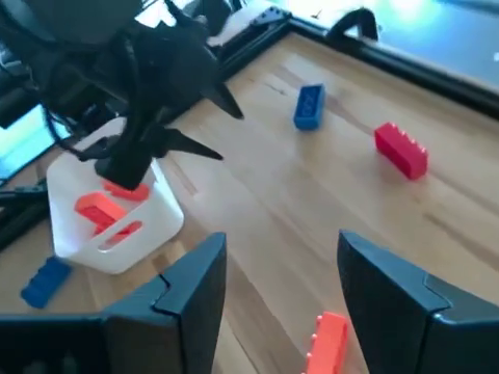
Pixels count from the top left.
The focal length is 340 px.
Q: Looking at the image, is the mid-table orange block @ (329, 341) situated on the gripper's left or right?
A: right
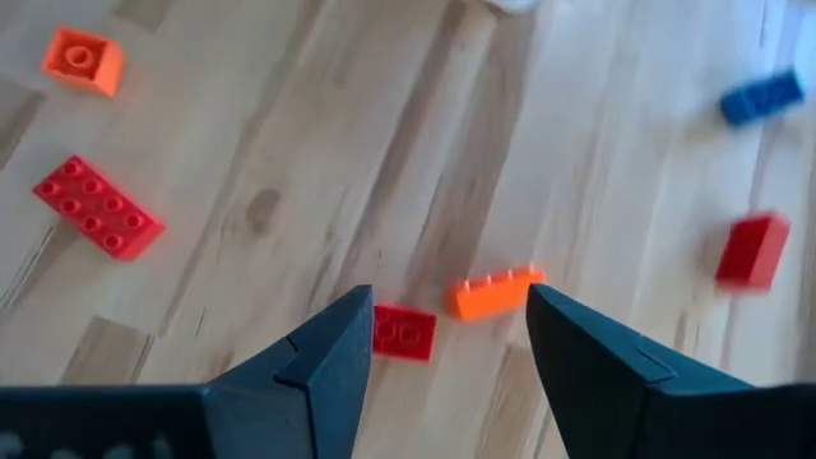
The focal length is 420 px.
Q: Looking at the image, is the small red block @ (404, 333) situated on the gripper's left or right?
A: left
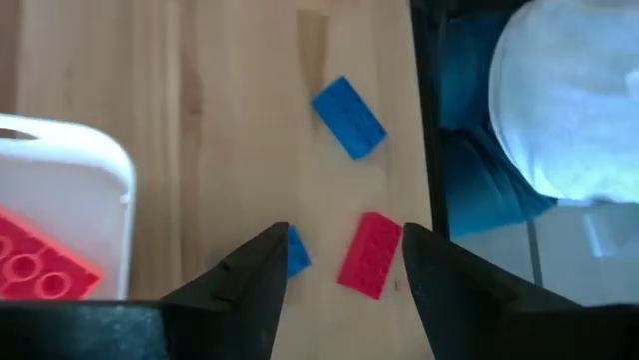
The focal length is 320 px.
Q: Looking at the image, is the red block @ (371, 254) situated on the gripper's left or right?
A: right
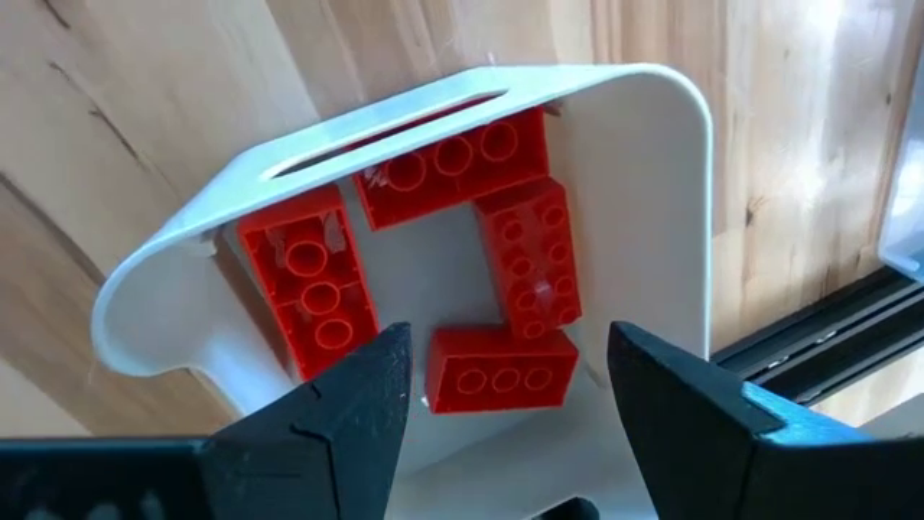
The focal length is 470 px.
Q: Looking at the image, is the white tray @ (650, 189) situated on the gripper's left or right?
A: right
